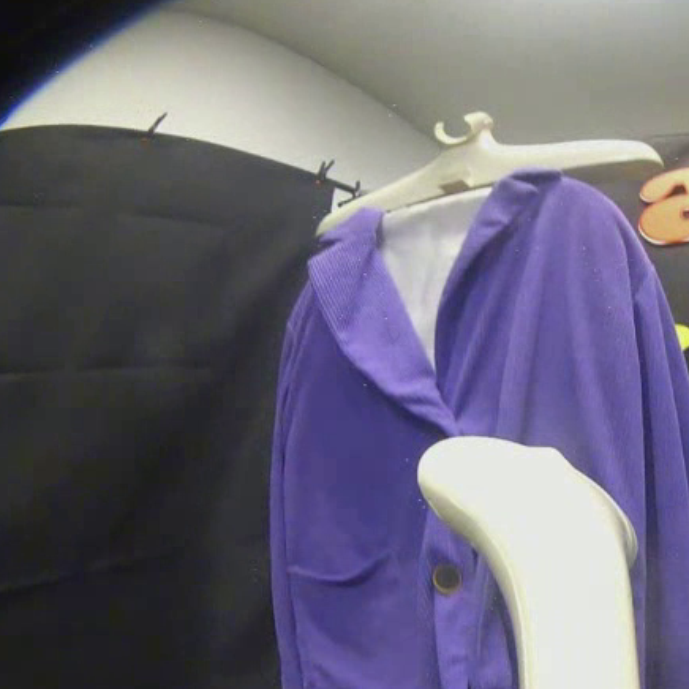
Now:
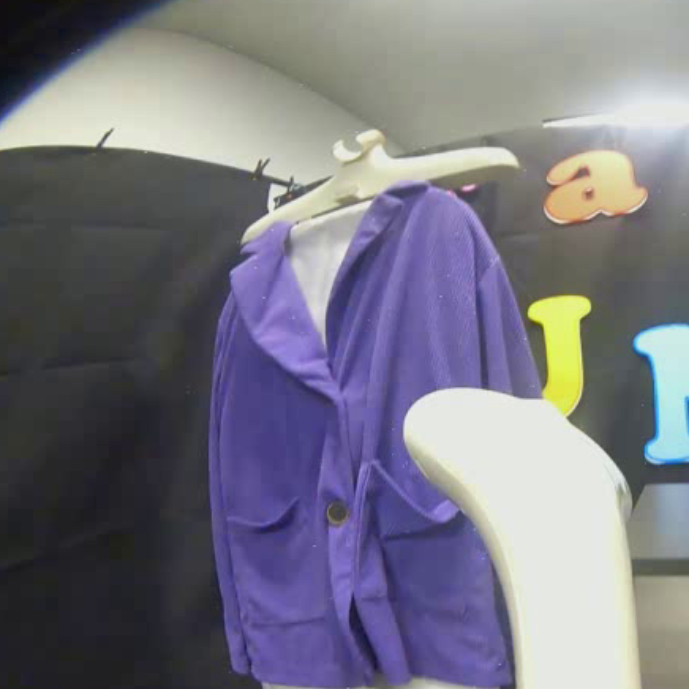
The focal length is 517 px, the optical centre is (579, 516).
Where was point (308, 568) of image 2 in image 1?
[398, 637]
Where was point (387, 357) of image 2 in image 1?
[523, 380]
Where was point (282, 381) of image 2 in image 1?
[374, 404]
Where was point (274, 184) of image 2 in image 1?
[337, 188]
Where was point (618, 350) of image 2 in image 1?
out of view
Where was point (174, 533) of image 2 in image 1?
[219, 561]
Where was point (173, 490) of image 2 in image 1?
[219, 514]
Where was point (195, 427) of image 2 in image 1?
[247, 446]
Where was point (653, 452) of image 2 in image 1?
out of view
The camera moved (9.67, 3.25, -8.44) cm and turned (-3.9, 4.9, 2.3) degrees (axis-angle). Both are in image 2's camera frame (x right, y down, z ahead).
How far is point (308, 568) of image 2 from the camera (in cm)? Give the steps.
Match in image 1: (398, 637)
Lens distortion: too large to triangulate
Depth ≈ 45.7 cm
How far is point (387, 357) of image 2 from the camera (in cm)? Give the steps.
Match in image 1: (523, 380)
Lens distortion: too large to triangulate
Depth ≈ 41.1 cm
